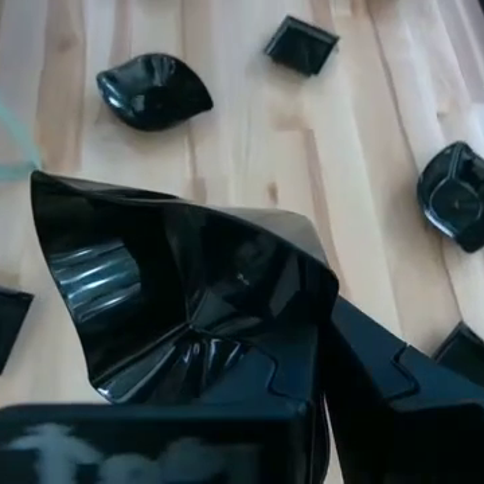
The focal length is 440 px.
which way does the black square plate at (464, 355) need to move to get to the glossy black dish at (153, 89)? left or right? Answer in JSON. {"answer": "left"}
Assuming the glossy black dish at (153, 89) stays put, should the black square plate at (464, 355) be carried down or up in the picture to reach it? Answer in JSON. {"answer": "up"}
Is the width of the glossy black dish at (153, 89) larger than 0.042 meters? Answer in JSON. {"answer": true}
